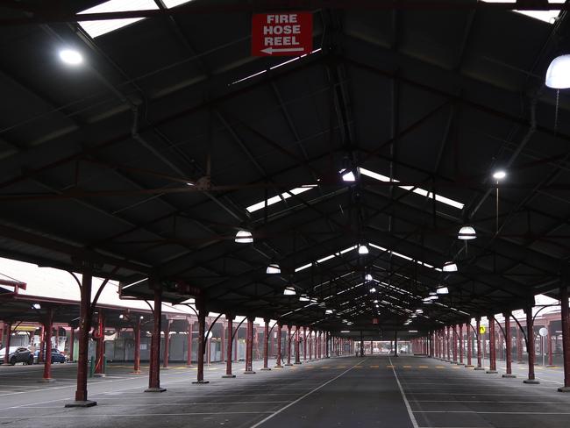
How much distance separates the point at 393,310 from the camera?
235ft

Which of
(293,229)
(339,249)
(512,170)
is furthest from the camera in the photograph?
(339,249)

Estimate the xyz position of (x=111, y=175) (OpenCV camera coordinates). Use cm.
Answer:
(-527, -116, 1806)

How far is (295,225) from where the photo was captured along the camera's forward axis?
92.5 ft

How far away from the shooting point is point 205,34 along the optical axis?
13.2 metres

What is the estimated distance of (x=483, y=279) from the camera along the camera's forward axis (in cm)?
3684

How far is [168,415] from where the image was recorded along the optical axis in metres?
19.4

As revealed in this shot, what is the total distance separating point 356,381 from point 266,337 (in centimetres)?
1745

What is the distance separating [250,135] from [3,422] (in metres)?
11.5

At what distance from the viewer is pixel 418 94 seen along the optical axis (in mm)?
16484

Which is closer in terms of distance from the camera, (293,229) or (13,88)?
(13,88)

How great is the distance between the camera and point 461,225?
20.7m

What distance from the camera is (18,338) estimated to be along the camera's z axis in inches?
3034

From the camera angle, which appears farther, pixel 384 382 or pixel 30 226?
pixel 384 382

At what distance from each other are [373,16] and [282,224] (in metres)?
15.1

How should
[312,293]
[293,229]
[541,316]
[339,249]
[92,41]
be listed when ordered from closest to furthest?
[92,41]
[293,229]
[339,249]
[312,293]
[541,316]

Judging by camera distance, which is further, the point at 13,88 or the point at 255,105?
the point at 255,105

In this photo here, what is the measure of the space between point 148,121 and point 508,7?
409 inches

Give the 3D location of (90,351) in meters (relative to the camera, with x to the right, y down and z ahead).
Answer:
(-21.74, 15.36, 66.44)

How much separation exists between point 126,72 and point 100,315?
34261 millimetres

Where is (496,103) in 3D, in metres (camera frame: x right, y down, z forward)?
(5.44, -2.85, 15.23)

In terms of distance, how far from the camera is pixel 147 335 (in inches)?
2908

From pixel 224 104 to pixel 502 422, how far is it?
12.5 metres
